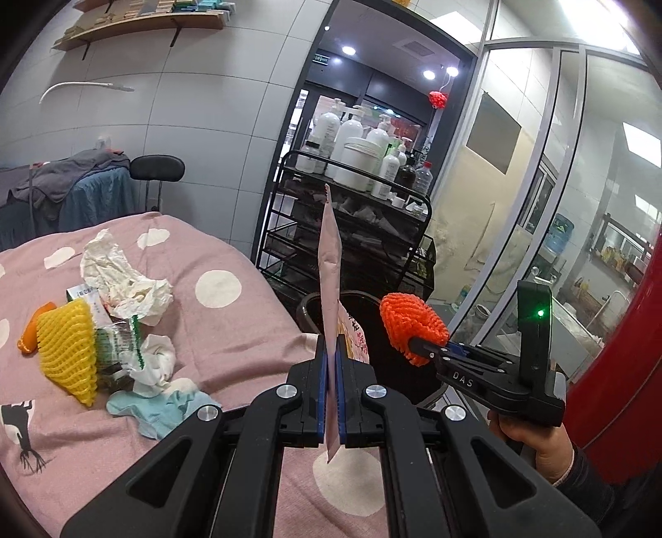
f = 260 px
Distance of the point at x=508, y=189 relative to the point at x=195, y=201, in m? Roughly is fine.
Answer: About 2.22 meters
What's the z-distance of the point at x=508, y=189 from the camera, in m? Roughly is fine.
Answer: About 1.60 meters
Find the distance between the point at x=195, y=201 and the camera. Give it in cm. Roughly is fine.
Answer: About 118 centimeters
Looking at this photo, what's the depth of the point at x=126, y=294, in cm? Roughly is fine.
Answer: About 22 centimeters
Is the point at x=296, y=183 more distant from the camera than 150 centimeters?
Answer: No
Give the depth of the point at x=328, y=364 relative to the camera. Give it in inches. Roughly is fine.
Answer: About 4 inches
